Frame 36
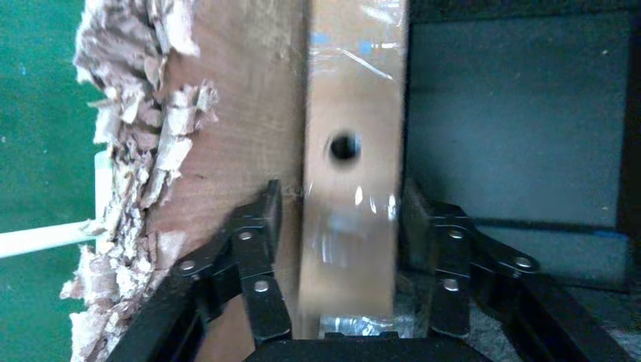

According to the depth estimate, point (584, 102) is 24.2 cm from the camera.
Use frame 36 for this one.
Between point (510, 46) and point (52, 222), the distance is 48.9 cm.
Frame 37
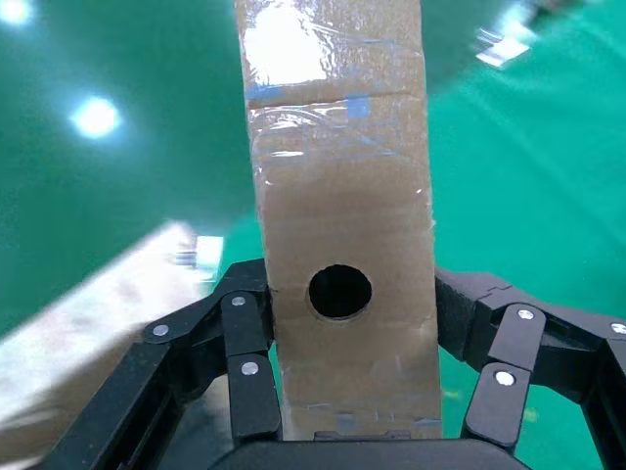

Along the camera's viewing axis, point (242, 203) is 62.6 cm out.
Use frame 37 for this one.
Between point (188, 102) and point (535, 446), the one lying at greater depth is point (188, 102).
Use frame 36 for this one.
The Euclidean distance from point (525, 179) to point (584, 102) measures 6.9 cm.
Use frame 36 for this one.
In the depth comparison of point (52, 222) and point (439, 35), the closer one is point (439, 35).
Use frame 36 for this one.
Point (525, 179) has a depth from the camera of 25.6 cm.
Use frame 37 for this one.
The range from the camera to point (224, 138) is 65.1 cm.
